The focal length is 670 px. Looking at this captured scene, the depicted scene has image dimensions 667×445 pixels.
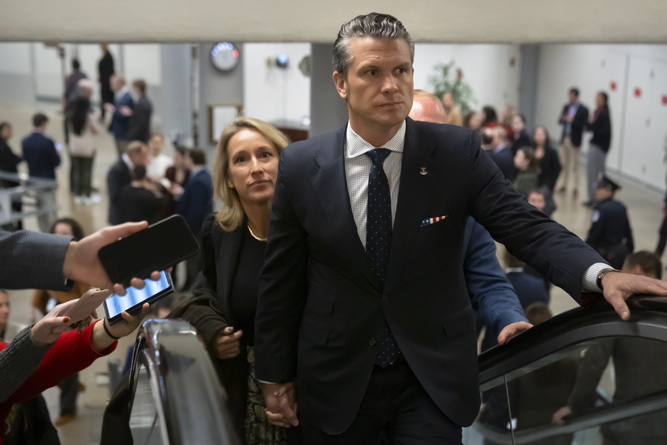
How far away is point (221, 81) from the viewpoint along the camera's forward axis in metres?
10.1

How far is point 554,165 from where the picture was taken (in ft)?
38.4

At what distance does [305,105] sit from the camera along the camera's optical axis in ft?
62.7

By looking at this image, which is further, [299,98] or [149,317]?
[299,98]

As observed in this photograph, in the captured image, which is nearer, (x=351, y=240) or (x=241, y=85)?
(x=351, y=240)

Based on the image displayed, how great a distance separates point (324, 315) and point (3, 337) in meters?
3.25

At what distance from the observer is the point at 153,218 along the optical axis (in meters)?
7.50

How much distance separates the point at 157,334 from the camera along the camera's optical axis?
204cm

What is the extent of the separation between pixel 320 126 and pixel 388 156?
2693 mm

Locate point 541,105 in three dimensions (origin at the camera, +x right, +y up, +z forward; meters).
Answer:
(6.49, 3.65, 20.86)

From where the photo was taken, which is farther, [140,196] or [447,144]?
[140,196]

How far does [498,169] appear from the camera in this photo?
1.98 metres

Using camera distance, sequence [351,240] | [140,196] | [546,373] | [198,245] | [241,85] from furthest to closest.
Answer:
[241,85]
[140,196]
[546,373]
[351,240]
[198,245]

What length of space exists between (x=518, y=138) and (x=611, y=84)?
3890 mm

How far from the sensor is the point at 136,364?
228cm

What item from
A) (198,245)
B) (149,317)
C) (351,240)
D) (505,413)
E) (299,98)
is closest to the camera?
(198,245)

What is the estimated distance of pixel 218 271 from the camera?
270 cm

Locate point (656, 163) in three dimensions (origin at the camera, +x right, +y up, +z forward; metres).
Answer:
(6.81, 1.23, 14.14)

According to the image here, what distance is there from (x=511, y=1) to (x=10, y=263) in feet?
8.84

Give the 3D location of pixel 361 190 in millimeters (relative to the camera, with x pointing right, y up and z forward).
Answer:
(85, 95, 2000)

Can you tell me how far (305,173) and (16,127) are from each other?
21.1m

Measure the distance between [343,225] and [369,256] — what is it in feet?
0.40

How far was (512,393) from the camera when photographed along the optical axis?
8.77ft
